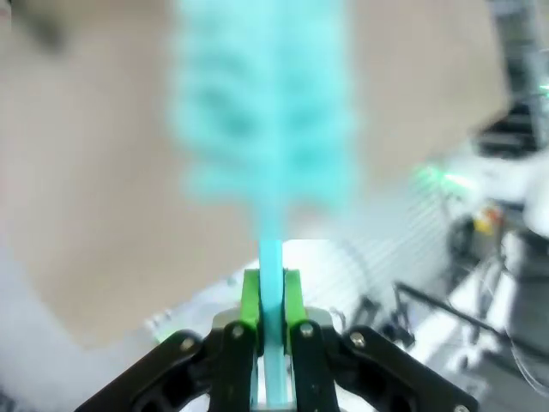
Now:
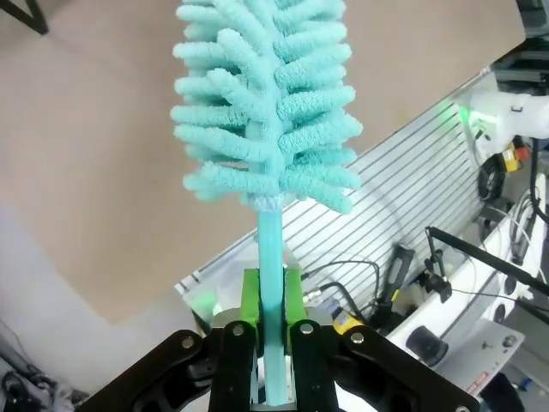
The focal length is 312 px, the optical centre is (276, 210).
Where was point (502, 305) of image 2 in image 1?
[464, 357]
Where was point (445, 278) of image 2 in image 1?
[409, 330]
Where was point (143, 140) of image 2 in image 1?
[138, 176]
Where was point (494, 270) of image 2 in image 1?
[457, 324]
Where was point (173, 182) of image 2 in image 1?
[161, 220]
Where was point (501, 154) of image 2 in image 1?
[470, 214]
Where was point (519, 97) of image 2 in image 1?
[491, 160]
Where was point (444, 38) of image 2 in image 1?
[426, 104]
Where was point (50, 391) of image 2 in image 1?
[9, 406]
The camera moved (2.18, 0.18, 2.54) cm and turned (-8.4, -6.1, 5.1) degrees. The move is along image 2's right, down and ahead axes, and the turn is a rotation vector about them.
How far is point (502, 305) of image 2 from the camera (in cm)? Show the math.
In image 1: (464, 357)
Lens distortion: too large to triangulate
Depth ~ 98.6 cm
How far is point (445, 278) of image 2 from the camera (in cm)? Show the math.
In image 1: (409, 330)
Lens distortion: too large to triangulate
Depth ~ 76.4 cm
